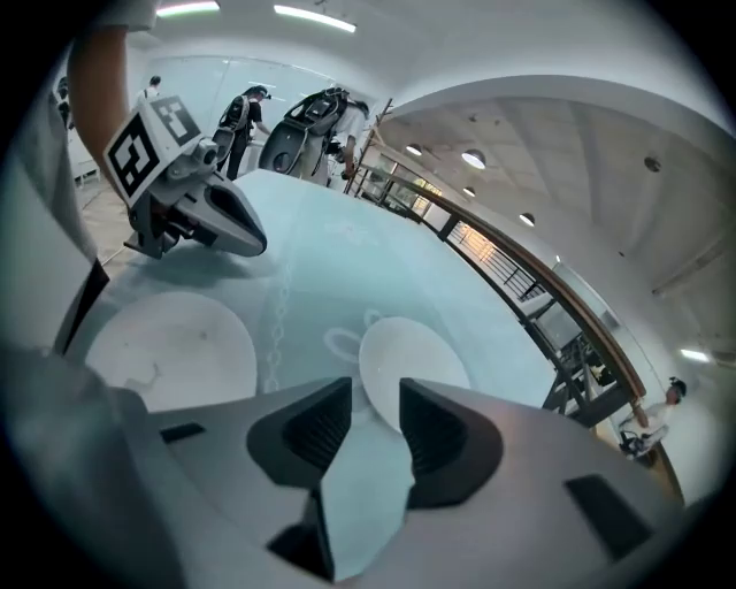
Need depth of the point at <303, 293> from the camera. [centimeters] 20.6
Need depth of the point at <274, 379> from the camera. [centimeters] 12.1
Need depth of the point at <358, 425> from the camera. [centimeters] 12.3
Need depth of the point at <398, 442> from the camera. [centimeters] 12.3
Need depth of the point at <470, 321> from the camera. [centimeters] 35.9
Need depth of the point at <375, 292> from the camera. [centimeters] 27.7
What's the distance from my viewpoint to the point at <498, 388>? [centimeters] 23.1
